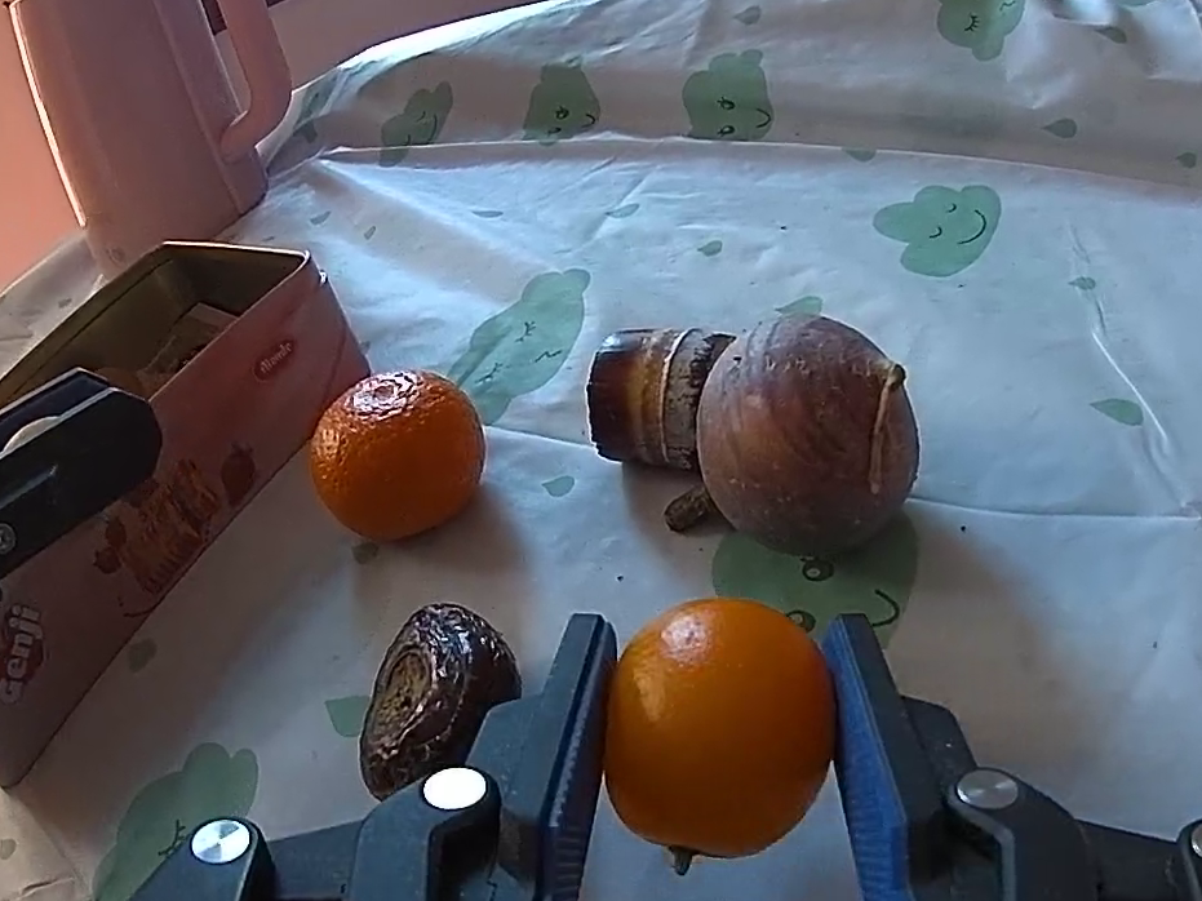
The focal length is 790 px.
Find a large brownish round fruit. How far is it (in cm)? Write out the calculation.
Position in the image: (806, 431)
Edge pixels: (808, 316), (808, 554)
Size in the image = 554 - 316 = 238 px
Physical size ≈ 4.7 cm
Depth = focal length * physical size / size in the image = 790 * 4.7 / 238 = 15.6 cm
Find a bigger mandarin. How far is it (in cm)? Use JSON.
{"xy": [719, 693], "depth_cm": 9.8}
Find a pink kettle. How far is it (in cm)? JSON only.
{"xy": [154, 140], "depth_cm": 36.6}
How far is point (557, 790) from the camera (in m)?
0.080
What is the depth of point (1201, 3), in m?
0.272
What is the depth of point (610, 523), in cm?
18.7
